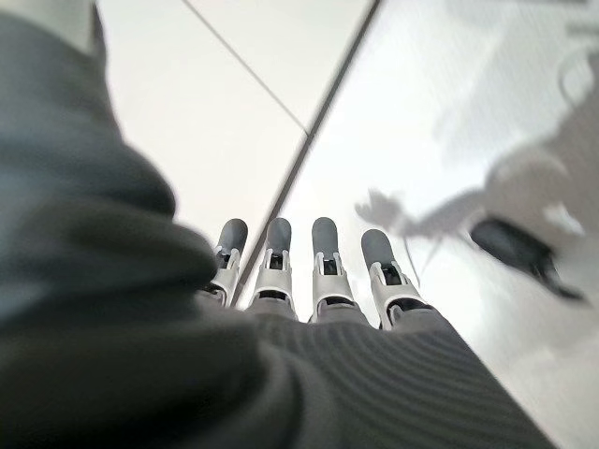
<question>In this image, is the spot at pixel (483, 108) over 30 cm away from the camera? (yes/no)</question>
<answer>Yes</answer>
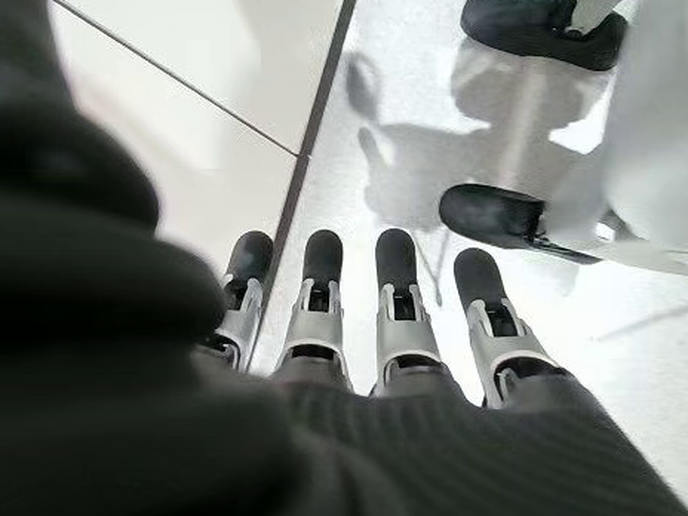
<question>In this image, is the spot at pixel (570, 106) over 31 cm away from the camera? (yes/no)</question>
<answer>Yes</answer>
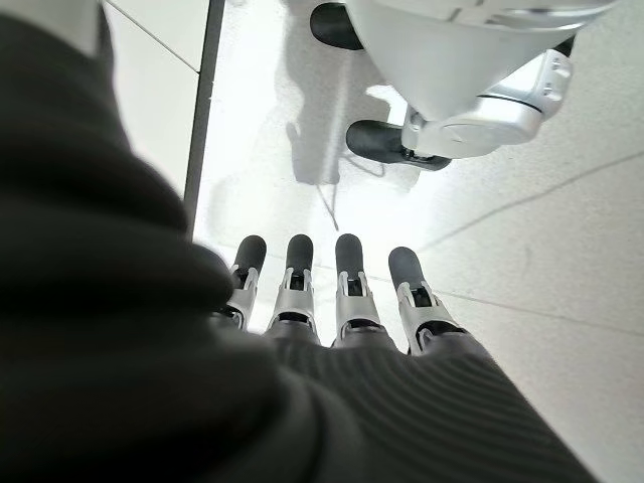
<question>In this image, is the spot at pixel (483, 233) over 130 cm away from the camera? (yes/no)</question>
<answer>No</answer>
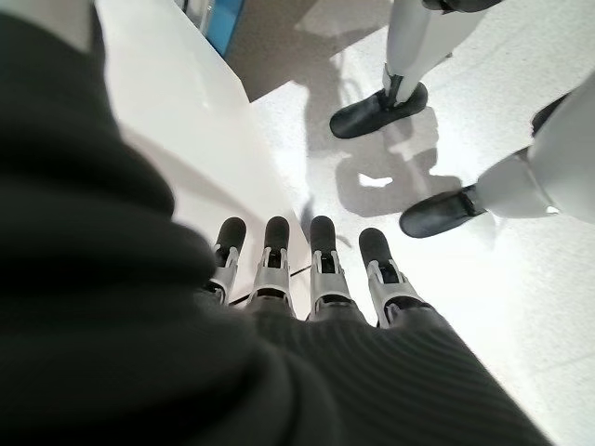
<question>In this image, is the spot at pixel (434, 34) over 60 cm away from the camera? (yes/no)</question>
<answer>No</answer>
